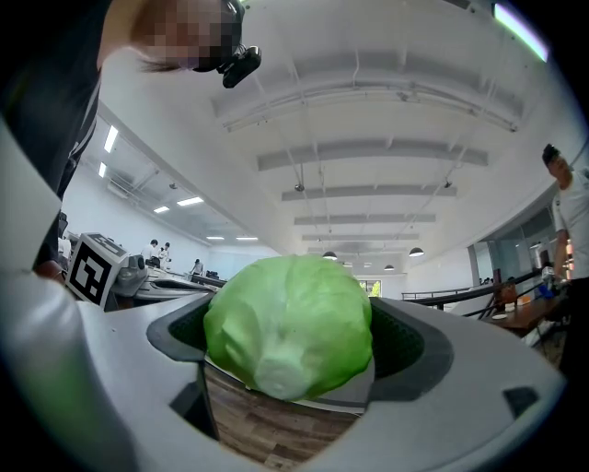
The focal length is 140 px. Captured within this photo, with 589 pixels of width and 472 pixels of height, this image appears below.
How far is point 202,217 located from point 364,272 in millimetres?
8500

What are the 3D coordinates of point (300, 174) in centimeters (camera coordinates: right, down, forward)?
(17.5, -138.7, 324.3)

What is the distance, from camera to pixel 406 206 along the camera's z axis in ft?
12.685

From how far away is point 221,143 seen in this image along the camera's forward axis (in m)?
1.973

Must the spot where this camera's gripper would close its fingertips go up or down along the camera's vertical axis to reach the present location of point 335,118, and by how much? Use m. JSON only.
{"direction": "up", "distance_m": 1.925}

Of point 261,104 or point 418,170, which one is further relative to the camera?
point 418,170

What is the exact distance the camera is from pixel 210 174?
1.891 m

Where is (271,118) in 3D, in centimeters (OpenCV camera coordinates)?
(-34.3, -175.2, 179.8)

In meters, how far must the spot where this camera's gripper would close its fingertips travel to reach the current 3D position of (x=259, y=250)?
6.401

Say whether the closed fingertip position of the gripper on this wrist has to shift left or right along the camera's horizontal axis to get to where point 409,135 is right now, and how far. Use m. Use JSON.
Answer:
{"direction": "right", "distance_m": 2.149}

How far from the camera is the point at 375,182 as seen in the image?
324.4 centimetres

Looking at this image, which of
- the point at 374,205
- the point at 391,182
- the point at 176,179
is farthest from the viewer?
the point at 374,205

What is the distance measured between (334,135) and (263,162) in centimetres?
161.9

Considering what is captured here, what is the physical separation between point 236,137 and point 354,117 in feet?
6.986

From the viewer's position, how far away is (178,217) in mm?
5404

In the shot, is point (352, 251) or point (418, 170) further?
point (352, 251)

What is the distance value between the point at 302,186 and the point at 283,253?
2.994 m

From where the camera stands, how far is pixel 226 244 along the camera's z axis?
6.808 meters

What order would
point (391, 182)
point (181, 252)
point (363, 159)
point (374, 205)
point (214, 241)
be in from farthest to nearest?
point (214, 241)
point (181, 252)
point (374, 205)
point (391, 182)
point (363, 159)

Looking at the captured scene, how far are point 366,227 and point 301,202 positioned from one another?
9.619 ft

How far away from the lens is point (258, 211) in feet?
10.751

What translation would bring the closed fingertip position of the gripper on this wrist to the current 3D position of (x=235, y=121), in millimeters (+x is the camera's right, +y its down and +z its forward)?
(-935, -1847, 1712)

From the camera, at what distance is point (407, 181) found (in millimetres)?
2968

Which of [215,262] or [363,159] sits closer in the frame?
[363,159]

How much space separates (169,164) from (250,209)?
6.071ft

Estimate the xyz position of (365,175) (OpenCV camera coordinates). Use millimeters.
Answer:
(1806, -1401, 3115)

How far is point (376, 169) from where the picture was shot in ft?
9.296
